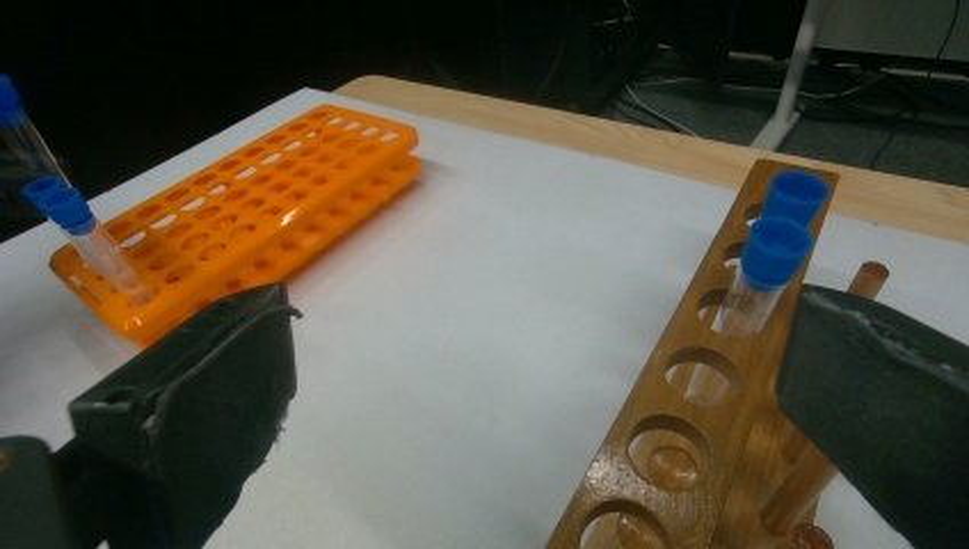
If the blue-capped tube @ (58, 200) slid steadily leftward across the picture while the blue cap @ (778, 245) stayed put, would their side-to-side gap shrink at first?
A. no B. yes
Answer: A. no
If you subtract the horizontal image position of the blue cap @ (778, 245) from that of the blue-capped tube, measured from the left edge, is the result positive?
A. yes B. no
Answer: B. no
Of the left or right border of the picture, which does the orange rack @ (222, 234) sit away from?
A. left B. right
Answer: B. right
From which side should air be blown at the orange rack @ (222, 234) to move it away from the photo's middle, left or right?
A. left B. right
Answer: B. right
